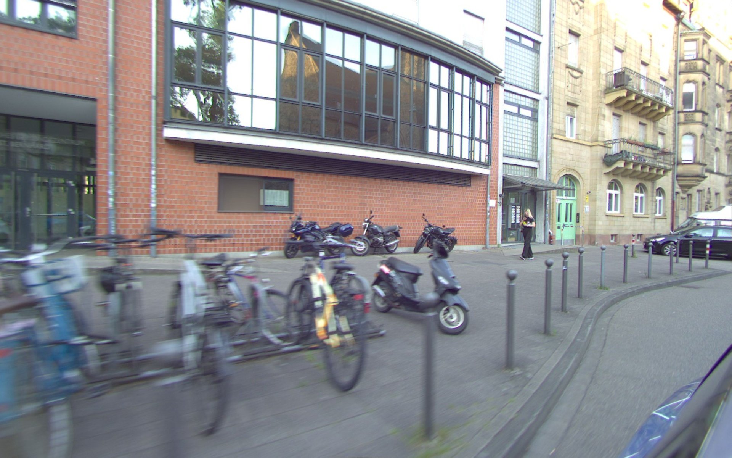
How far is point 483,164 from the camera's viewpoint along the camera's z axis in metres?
15.4

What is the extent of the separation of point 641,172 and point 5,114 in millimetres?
29363

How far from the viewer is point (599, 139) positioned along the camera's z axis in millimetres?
20473

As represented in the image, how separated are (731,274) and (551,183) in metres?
6.57

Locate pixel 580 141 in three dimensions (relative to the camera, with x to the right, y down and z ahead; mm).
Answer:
(11695, -4268, 20136)

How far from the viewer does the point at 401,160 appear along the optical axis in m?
13.1

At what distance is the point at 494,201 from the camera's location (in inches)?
653

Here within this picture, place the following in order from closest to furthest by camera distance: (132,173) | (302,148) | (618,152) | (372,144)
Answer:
(132,173), (302,148), (372,144), (618,152)

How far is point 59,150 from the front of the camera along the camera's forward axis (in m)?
10.8

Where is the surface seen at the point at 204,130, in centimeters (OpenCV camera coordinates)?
(-404, -233, 977)

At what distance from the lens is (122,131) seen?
927cm

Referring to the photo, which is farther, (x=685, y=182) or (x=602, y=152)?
(x=685, y=182)

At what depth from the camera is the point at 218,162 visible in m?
10.4

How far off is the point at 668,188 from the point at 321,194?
26582mm

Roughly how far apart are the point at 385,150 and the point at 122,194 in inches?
293

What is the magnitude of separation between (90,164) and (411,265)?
9290 millimetres

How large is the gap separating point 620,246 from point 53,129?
24.6 meters

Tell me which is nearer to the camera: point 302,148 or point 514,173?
point 302,148

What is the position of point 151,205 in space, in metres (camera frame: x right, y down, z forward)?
(-5.28, -0.46, 9.52)

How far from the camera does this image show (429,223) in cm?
1333

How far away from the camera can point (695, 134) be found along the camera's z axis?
26985 millimetres

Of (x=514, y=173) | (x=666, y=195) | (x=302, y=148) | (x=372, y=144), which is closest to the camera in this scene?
(x=302, y=148)

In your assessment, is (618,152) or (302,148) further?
(618,152)
